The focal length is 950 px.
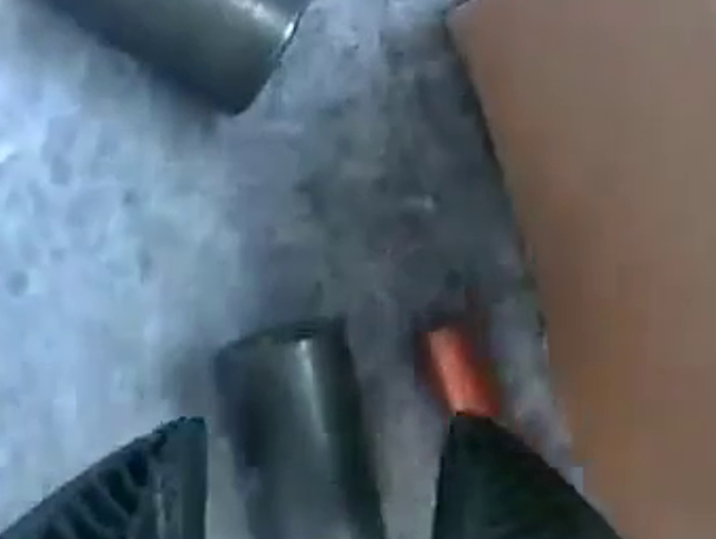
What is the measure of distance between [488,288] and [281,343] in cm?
3.5

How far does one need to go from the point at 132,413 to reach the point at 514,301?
0.188 feet

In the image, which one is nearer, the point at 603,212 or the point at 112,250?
the point at 603,212

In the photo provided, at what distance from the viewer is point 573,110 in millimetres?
105

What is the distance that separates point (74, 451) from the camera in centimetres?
12.7

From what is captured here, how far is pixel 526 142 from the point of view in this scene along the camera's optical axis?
0.121 metres

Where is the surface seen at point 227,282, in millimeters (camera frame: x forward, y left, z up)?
(132, 18, -2)

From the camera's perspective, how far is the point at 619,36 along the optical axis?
9.0 cm

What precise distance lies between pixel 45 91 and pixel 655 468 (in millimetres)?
91

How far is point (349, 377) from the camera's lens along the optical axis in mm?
126

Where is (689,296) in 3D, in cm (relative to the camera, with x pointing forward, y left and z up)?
(9.5, -3.3, -0.3)

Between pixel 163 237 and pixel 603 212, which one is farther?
pixel 163 237

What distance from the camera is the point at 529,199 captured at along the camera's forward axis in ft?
0.419

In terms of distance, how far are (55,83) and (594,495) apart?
9.6cm

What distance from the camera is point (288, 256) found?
13.4 centimetres

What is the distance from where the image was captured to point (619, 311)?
4.39 inches

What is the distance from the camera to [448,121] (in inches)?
5.46

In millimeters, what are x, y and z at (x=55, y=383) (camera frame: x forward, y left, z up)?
(127, 40, -15)

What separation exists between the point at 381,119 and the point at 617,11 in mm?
51

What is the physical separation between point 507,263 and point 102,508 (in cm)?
6.8
